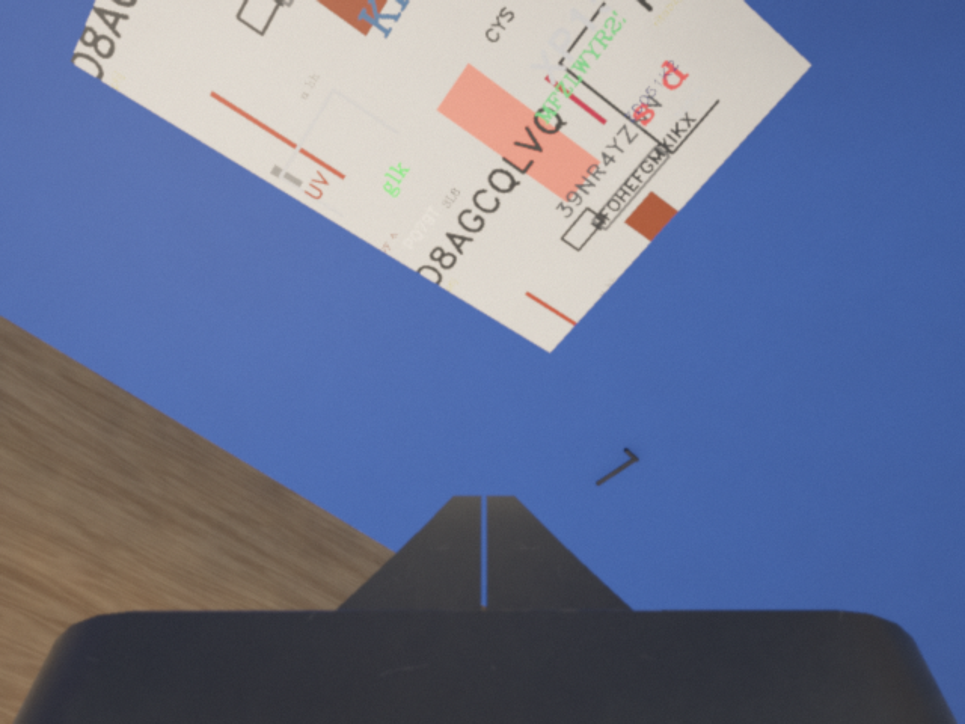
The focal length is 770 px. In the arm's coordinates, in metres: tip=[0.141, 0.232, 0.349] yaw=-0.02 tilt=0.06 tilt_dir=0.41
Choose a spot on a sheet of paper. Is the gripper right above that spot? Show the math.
Sheet of paper: at (463, 122)
Where the gripper would land: (454, 126)
Error right in the picture ≈ 0.005 m
Error up in the picture ≈ 0.001 m
Picture right, in the arm's axes = (cos(yaw), sin(yaw)) = (cos(-0.02), sin(-0.02)) = (1.000, -0.020)
Picture up, in the arm's axes = (-sin(yaw), cos(yaw)) = (0.020, 1.000)
Move = error right × picture right + error up × picture up = 0.005 × (1.000, -0.020) + 0.001 × (0.020, 1.000) = (0.005, 0.001) m
Goal = tip + move = (0.141, 0.232) + (0.005, 0.001) = (0.146, 0.233) m
Length of the move = √(0.005² + 0.001²) = 0.005 m
Lined up (within 0.02 m)? 0.005 < 0.02, so yes
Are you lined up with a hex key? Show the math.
Hex key: at (620, 468)
Where the gripper would land: (454, 126)
Error right in the picture ≈ 0.110 m
Error up in the picture ≈ -0.239 m
Picture right, in the arm's axes = (cos(yaw), sin(yaw)) = (cos(-0.02), sin(-0.02)) = (1.000, -0.020)
Picture up, in the arm's axes = (-sin(yaw), cos(yaw)) = (0.020, 1.000)
Move = error right × picture right + error up × picture up = 0.110 × (1.000, -0.020) + (-0.239) × (0.020, 1.000) = (0.105, -0.241) m
Goal = tip + move = (0.141, 0.232) + (0.105, -0.241) = (0.246, -0.009) m
Length of the move = √(0.105² + (-0.241)²) = 0.263 m
Lined up (within 0.02 m)? 0.263 ≥ 0.02, so no
